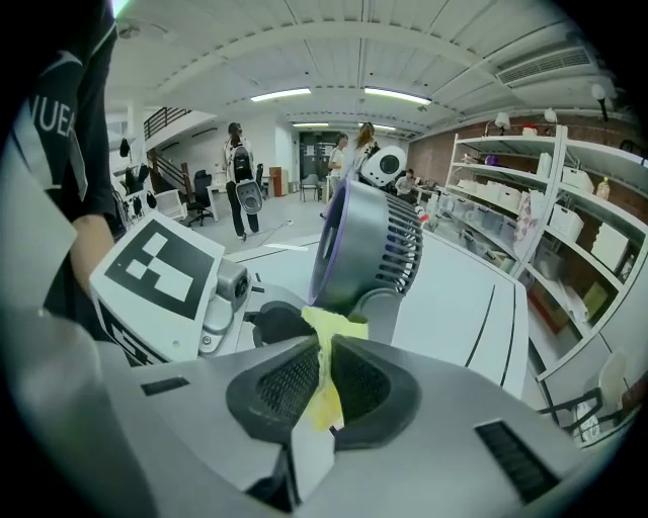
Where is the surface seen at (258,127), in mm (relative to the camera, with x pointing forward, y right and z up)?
(3659, -2140, 4184)

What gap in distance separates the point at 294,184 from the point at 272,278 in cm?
614.0

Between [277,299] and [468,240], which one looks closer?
[277,299]

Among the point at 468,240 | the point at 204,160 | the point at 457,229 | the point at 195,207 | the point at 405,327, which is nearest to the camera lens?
the point at 405,327

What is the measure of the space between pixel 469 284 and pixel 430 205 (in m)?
3.61

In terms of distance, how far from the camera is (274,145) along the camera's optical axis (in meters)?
4.05

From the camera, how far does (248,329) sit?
0.11 metres

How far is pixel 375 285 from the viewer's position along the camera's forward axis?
0.14m

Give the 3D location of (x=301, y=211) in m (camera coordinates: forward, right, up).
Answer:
(3.465, -0.605, 1.158)

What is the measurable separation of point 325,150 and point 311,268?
6298mm

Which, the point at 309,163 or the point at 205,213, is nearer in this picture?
the point at 205,213

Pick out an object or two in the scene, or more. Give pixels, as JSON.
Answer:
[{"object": "yellow cloth", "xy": [330, 335]}]

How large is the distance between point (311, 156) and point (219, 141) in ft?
10.88

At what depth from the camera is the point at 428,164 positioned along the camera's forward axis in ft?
12.18

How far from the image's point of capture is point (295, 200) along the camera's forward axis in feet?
14.38

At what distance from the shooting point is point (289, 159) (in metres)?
4.98

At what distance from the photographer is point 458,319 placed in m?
0.23

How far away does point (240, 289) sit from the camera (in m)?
0.12
